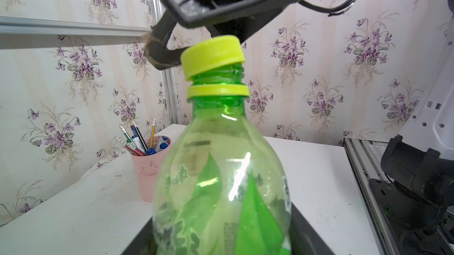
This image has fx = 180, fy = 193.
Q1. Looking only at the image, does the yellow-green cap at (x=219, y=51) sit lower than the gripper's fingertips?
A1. No.

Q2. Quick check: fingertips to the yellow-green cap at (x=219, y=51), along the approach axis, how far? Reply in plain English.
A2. Looking down the gripper's axis, the fingertips are behind the yellow-green cap at (x=219, y=51) by 1.3 centimeters.

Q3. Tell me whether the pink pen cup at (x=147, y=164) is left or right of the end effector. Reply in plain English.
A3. In the photo, the pink pen cup at (x=147, y=164) is found to the left of the gripper.

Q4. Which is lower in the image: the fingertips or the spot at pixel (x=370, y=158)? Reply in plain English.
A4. In the image, the fingertips appear lower than the spot at pixel (x=370, y=158).

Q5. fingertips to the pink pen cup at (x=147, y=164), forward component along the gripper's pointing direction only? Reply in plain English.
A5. Ignoring sideways offset, the pink pen cup at (x=147, y=164) is ahead of the fingertips along the gripper's pointing direction by 22.7 centimeters.

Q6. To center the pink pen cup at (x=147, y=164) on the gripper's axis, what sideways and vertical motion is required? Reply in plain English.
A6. The sideways and vertical offset from the gripper's axis to the pink pen cup at (x=147, y=164) is 17.2 centimeters to the left and 18.3 centimeters down.

